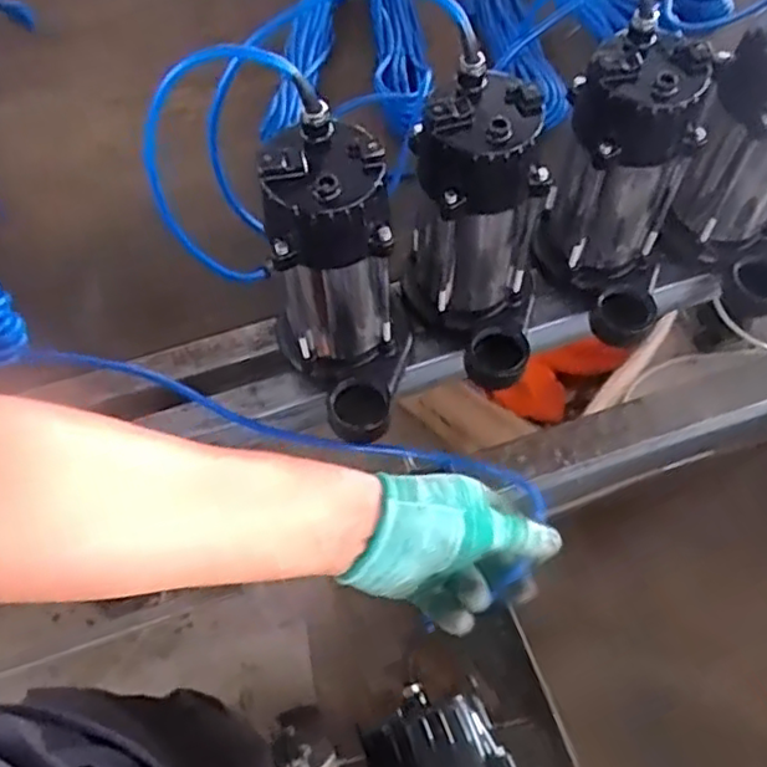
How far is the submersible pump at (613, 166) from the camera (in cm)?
63.9
